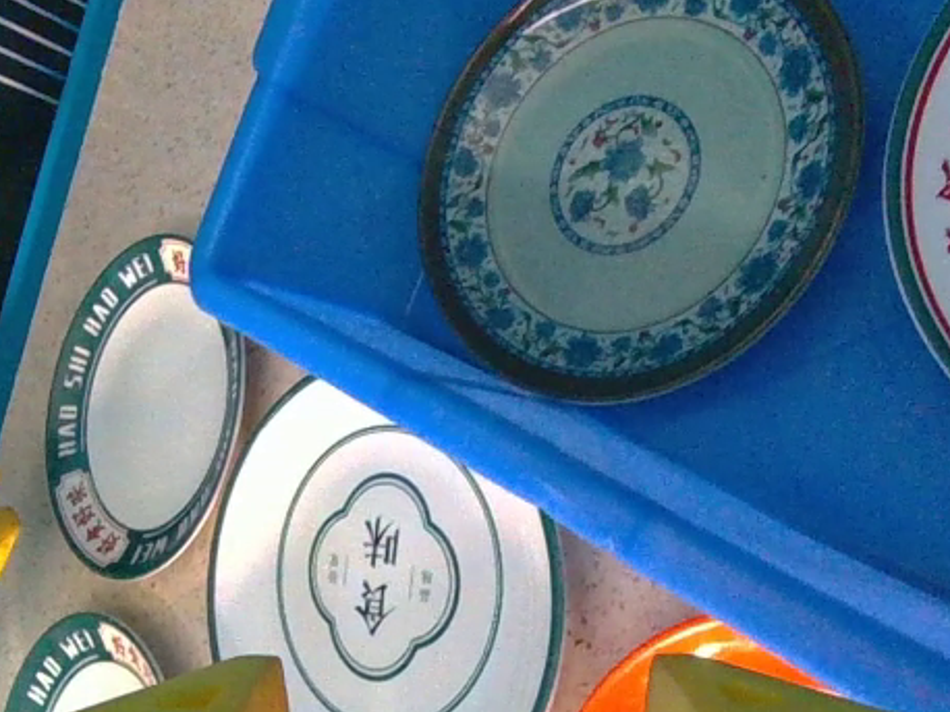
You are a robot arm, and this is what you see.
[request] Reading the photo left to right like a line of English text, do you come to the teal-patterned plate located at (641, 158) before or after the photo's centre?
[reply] after
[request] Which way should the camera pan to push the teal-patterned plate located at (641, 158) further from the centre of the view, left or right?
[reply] left
